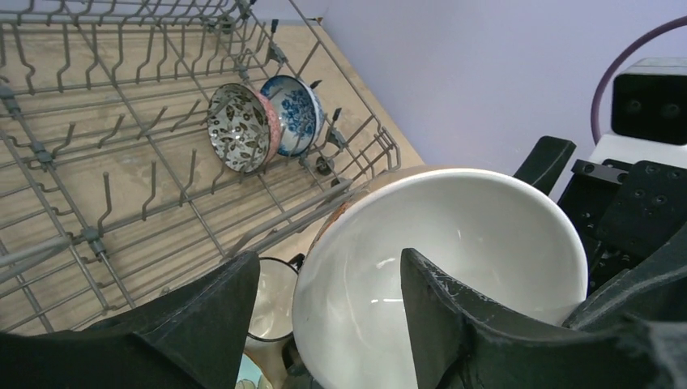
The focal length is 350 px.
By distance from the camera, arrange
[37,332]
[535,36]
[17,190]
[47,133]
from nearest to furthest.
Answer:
1. [37,332]
2. [17,190]
3. [47,133]
4. [535,36]

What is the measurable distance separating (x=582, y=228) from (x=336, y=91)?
63.9 centimetres

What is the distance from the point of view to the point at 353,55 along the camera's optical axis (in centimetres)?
89.0

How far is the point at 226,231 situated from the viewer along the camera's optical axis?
470 millimetres

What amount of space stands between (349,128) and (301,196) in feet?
0.769

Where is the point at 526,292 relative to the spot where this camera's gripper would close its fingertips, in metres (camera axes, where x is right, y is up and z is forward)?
(0.087, -0.018, 0.007)

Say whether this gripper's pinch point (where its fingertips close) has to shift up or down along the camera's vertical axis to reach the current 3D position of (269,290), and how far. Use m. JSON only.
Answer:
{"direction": "down", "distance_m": 0.075}

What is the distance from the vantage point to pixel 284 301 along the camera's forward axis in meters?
0.380

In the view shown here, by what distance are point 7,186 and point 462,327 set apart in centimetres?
48.0

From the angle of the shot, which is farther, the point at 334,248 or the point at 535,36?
the point at 535,36

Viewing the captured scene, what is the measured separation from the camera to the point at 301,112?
544mm

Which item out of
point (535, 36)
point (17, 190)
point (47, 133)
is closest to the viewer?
point (17, 190)

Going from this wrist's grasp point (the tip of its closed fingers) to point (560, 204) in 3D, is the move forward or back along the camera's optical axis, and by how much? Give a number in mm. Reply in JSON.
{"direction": "forward", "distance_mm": 85}

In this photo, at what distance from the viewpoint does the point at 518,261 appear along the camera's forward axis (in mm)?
152

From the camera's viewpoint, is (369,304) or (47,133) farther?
(47,133)

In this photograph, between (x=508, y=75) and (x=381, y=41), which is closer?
(x=508, y=75)

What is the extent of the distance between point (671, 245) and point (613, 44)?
574 mm

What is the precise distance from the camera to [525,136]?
27.47 inches

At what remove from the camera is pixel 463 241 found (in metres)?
0.165

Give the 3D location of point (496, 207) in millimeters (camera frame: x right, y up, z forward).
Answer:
(59, -4, 139)

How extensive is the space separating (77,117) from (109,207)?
14.5cm

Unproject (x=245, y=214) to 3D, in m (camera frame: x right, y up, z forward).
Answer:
(-0.148, -0.024, 0.496)

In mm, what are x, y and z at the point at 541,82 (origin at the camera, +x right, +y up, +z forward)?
(363, 217, 649)

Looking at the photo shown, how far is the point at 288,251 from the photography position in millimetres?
512

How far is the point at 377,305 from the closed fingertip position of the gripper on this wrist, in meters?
0.039

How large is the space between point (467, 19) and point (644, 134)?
58.0cm

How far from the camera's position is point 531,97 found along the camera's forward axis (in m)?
0.668
